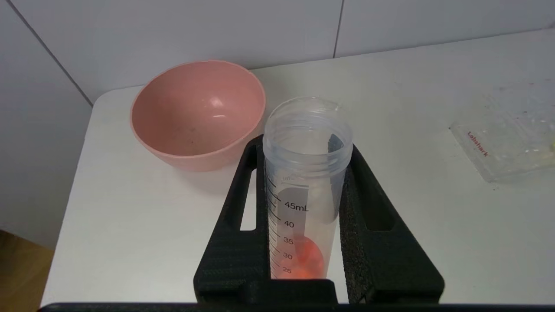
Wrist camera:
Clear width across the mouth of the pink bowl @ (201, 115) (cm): 14.4 cm
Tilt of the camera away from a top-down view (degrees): 33°
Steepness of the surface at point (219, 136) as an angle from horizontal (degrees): 3°
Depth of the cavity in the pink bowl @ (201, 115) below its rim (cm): 7.2 cm
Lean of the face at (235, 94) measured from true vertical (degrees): 22°
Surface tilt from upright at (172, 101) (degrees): 24°
